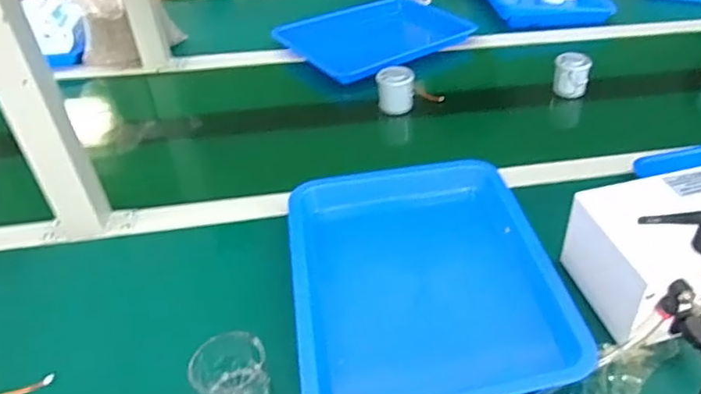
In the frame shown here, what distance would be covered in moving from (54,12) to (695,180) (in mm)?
1078

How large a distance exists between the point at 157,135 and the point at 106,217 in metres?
0.472

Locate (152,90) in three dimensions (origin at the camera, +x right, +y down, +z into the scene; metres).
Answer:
(-0.356, -0.197, 1.115)

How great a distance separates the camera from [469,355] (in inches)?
22.00

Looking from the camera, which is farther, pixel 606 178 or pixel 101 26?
pixel 101 26

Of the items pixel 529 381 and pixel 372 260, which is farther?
pixel 372 260

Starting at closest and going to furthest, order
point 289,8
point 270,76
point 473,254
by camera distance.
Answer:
point 473,254 → point 270,76 → point 289,8

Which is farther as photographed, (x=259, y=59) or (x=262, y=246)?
(x=259, y=59)

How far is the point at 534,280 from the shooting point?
0.594m

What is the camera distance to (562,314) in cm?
54.8

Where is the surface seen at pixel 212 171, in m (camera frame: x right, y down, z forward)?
(-0.274, -0.055, 1.234)

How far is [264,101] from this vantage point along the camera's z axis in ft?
3.798

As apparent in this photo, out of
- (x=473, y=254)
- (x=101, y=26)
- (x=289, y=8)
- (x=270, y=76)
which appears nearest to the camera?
(x=473, y=254)

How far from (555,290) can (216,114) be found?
0.811 metres

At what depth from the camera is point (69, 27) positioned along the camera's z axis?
3.727 ft

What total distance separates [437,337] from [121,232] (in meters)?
0.392

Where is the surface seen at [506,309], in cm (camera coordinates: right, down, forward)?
(16.1, 11.6, 58.2)

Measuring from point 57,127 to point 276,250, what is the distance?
0.260 m

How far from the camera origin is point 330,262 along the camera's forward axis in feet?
2.138

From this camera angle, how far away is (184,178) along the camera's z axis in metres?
1.222

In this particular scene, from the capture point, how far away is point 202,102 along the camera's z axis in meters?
1.149

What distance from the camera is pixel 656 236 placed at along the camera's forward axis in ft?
1.647

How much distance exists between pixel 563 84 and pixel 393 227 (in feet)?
1.383
